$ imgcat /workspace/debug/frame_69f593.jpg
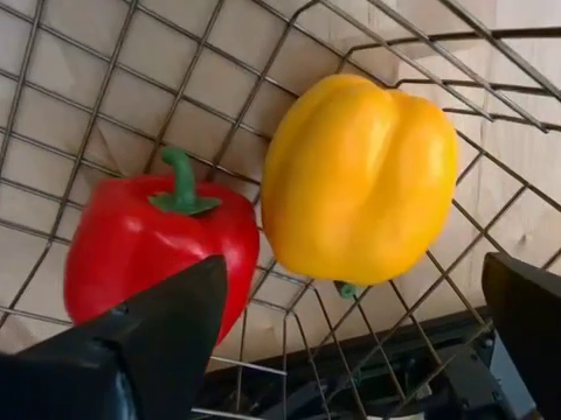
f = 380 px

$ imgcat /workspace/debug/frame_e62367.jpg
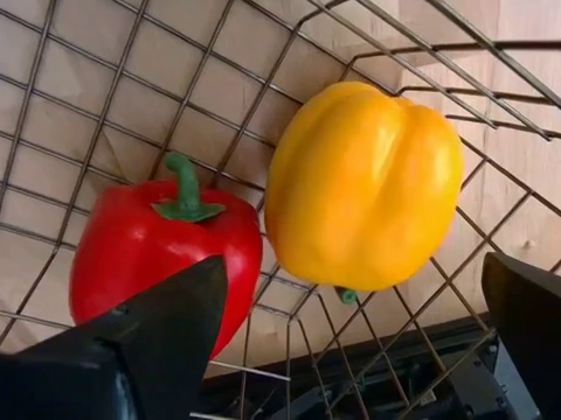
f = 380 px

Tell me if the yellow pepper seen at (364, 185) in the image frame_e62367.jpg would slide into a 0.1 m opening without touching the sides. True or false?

true

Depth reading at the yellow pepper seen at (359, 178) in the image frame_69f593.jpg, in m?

0.132

